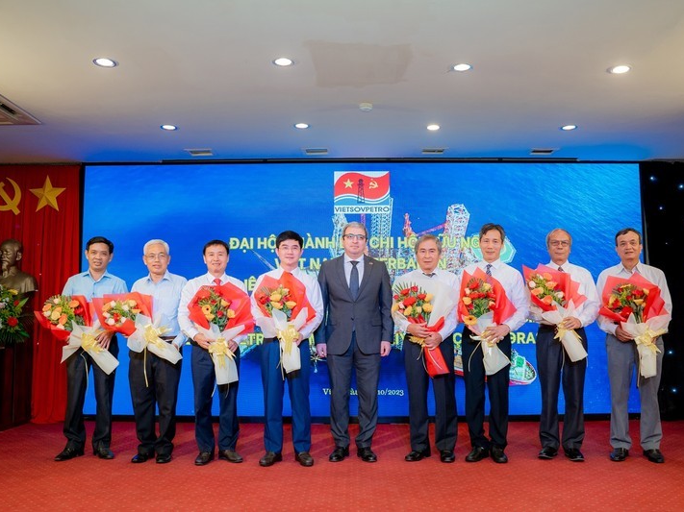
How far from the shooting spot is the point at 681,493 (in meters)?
3.68

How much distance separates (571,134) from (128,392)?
5.12 m

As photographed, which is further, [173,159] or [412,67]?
[173,159]

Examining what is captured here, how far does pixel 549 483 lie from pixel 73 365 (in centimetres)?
357

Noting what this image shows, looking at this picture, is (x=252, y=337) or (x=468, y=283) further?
(x=252, y=337)

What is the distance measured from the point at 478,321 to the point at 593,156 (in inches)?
120

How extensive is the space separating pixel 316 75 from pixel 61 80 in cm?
179

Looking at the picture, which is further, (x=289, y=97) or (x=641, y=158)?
(x=641, y=158)

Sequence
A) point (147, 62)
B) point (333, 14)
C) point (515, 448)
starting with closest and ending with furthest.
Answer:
point (333, 14)
point (147, 62)
point (515, 448)

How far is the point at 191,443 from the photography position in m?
5.20

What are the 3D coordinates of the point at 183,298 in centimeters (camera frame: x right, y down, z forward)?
(-116, 31, 453)

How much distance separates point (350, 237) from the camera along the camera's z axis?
4.61m

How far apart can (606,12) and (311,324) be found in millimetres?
2733

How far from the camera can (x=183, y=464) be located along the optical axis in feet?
14.6

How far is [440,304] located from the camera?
14.4 ft

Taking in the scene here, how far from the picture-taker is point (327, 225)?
6541mm

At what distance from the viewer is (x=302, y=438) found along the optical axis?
4517 mm

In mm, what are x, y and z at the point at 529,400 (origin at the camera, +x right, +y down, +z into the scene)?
(1936, 1489, 6295)

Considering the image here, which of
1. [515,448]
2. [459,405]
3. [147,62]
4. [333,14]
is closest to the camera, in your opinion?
[333,14]

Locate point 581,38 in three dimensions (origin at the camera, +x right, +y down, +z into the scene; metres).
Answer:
(1.43, -1.30, 3.63)

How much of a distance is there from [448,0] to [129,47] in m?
1.96

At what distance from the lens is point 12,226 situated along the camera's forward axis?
6.81 m

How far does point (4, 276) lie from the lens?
6.41 m
